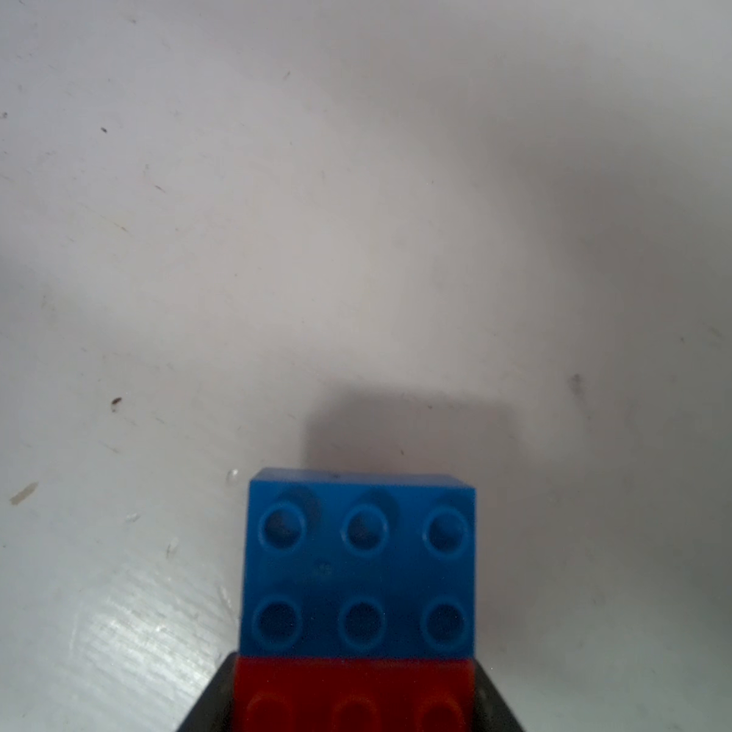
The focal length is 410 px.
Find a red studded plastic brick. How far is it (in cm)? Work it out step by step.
Position in the image: (291, 695)
Endpoints: (234, 694), (472, 697)
Span in the image = √((472 − 234)² + (697 − 694)²) = 238 px
True span ≈ 4.2 cm
Depth = focal length × true span / span in the image = 410 × 4.2 / 238 = 7.2 cm
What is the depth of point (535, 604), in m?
0.112
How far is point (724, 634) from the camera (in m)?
0.117
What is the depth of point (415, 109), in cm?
10.0
